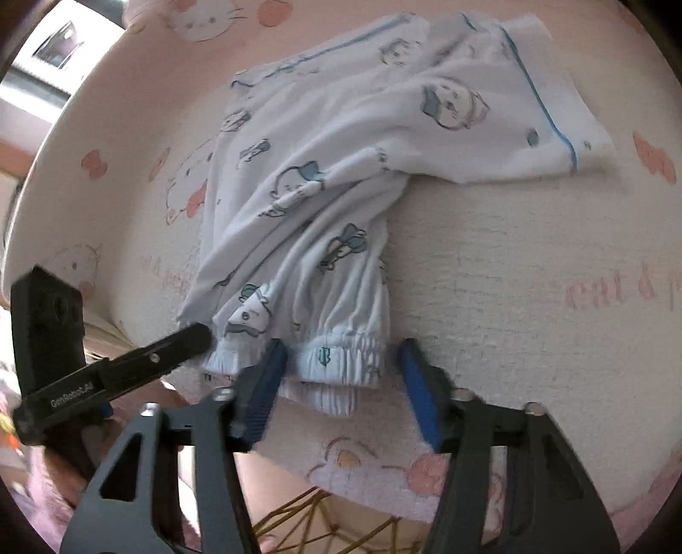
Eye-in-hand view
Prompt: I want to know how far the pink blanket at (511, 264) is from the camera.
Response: 10.1cm

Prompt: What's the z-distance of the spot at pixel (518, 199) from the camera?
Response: 10.1cm

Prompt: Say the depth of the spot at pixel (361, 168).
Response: 11.0cm

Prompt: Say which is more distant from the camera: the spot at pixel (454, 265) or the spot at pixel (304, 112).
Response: the spot at pixel (304, 112)

